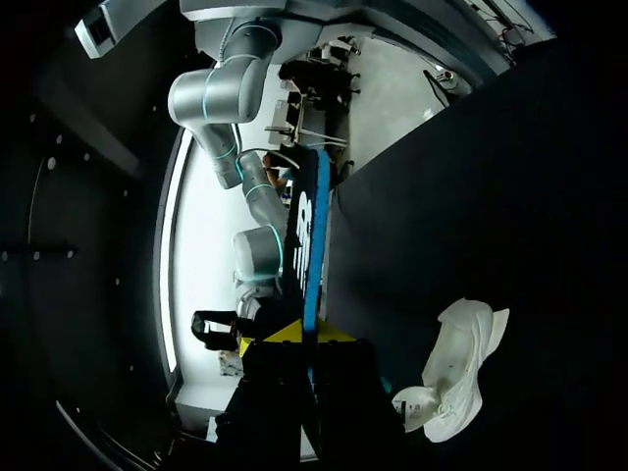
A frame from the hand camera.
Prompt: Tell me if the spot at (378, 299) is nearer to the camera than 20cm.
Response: no

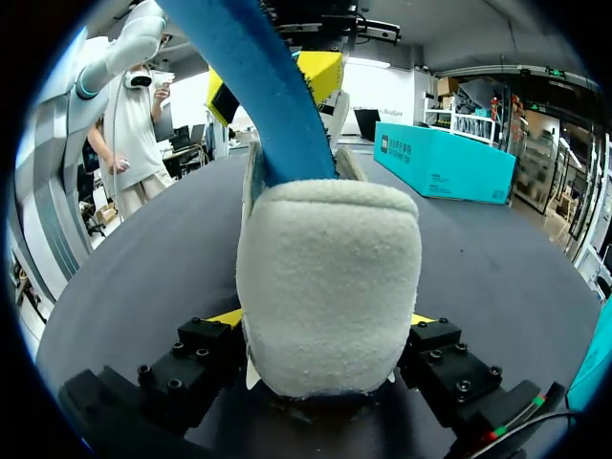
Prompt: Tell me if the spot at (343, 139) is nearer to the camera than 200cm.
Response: yes

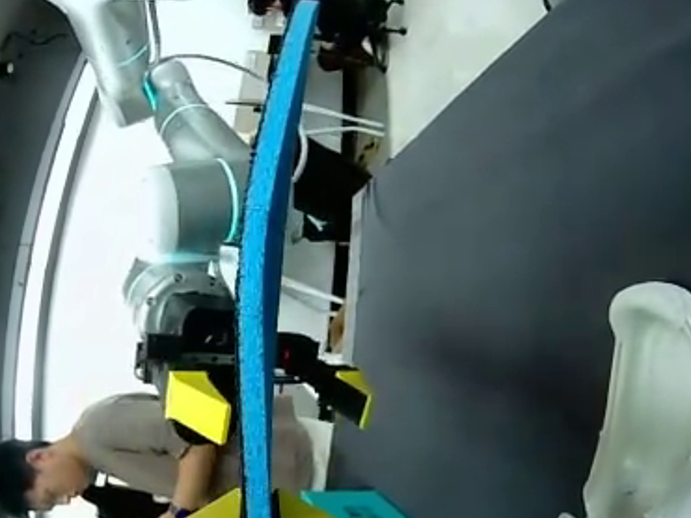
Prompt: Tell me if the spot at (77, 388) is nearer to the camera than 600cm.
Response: yes

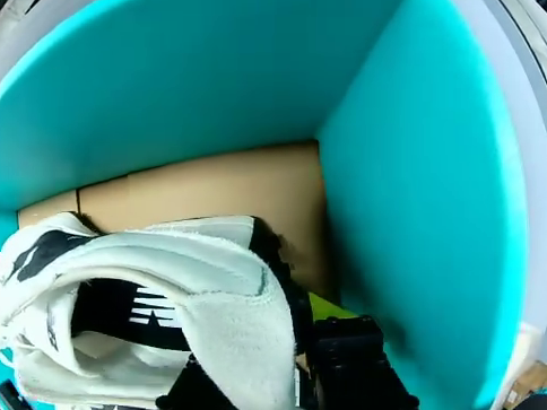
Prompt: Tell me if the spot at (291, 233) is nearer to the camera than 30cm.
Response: yes

